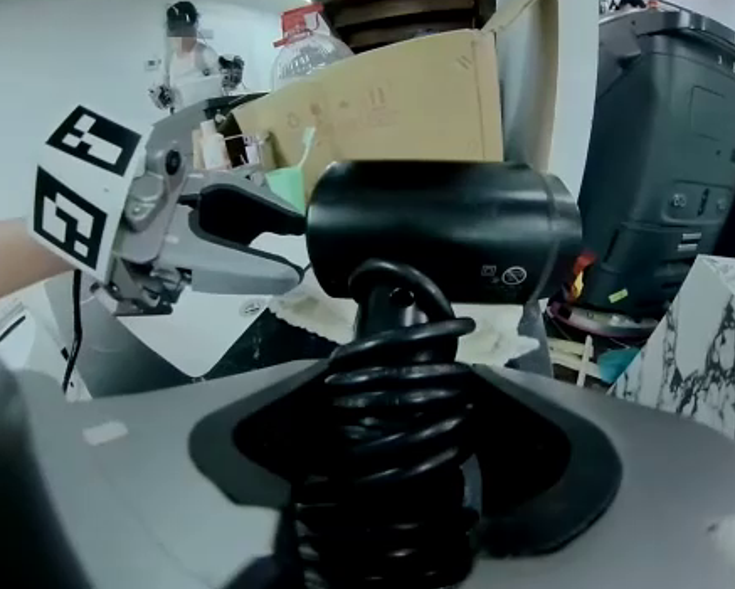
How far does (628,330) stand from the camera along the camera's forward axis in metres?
0.59

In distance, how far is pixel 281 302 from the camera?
269 mm

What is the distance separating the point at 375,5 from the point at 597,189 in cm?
216.9

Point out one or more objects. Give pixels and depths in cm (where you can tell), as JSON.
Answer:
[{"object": "hair dryer", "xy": [439, 229], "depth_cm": 9.7}, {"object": "black cord", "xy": [372, 487]}]

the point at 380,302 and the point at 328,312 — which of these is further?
the point at 328,312

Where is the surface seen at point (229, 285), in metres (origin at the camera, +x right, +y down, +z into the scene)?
(-0.092, -0.004, 0.163)

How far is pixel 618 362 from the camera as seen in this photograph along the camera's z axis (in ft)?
1.88

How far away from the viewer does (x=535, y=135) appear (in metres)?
0.52

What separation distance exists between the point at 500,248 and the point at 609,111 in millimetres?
790

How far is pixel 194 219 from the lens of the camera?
15.3 cm

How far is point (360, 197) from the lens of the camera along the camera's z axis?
0.10 meters

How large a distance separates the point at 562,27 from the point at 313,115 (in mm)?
547

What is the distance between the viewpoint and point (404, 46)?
23.6 centimetres

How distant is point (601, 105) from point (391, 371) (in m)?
0.85

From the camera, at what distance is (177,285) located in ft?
0.52

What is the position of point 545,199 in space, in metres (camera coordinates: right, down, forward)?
(0.078, -0.039, 0.089)

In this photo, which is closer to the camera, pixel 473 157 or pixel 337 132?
pixel 473 157

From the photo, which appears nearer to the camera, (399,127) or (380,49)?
(380,49)
